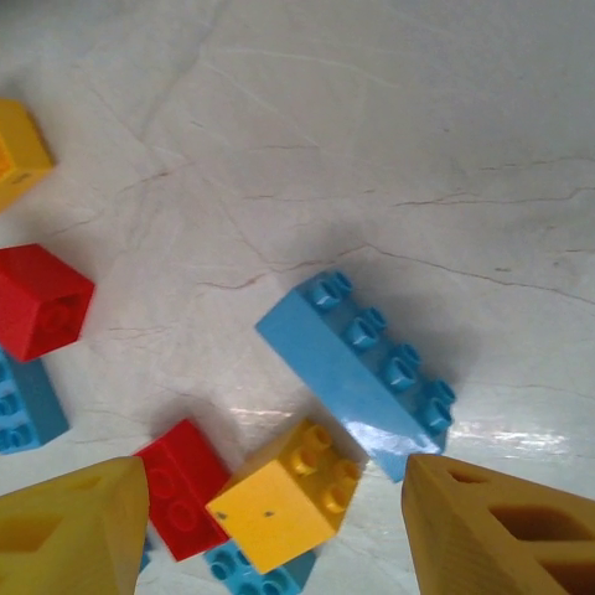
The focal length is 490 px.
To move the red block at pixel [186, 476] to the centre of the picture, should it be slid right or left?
right
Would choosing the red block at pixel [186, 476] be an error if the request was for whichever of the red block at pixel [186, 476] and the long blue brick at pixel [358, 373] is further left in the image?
no
